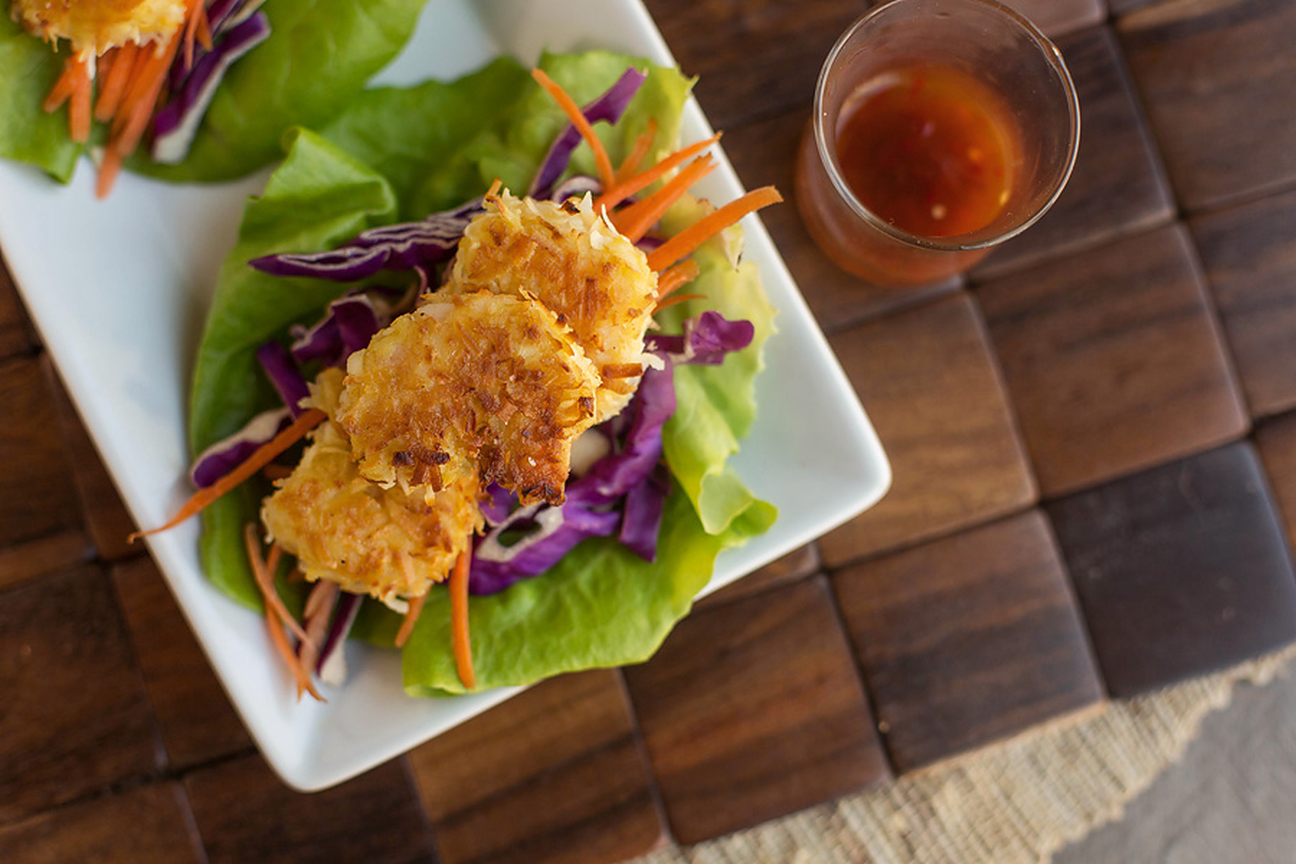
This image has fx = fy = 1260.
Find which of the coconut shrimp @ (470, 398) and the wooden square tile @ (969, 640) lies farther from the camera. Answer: The wooden square tile is farther.
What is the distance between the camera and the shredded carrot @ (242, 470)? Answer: Estimated at 25.0 cm.
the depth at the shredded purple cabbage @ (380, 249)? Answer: Roughly 24.8 cm.
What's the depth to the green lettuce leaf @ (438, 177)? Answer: The depth is 26.4 cm.
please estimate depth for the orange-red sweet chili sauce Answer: I'd estimate 27.8 cm.
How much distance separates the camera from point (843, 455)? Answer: Depth: 25.7 cm.
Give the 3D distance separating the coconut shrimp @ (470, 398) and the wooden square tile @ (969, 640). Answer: About 14.6 cm apart.
